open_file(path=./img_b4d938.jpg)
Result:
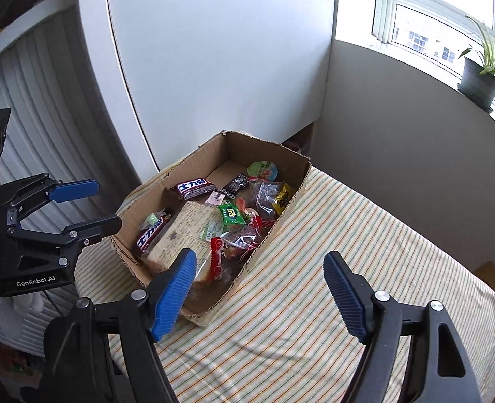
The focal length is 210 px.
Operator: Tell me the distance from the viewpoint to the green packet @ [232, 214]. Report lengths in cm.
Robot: 24.7
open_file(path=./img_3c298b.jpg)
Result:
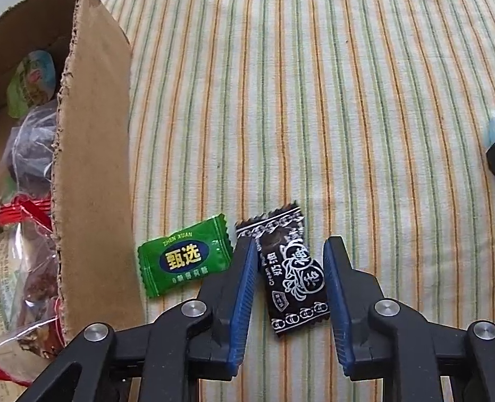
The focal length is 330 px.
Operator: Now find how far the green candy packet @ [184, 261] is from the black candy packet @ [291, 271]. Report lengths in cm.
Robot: 4.5
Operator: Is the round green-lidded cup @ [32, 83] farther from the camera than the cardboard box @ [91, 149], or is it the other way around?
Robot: round green-lidded cup
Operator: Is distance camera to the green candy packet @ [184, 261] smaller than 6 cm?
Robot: no
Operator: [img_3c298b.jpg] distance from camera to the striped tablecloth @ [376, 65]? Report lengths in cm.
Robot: 14.0
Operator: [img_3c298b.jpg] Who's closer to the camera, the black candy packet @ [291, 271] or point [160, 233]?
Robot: black candy packet @ [291, 271]
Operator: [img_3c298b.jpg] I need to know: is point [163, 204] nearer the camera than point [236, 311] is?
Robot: no
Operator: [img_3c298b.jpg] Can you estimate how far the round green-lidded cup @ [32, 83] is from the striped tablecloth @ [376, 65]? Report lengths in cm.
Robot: 20.0
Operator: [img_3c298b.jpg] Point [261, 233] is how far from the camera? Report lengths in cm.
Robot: 13.3
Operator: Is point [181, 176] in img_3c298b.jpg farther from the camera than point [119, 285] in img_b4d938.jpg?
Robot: no
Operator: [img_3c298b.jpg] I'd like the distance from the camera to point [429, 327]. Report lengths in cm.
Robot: 6.6
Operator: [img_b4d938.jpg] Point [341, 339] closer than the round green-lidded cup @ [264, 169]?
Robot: yes
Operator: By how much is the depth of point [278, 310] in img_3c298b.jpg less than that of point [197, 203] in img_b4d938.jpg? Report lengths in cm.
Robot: 15.6
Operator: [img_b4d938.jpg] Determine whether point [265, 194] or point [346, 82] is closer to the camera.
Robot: point [265, 194]
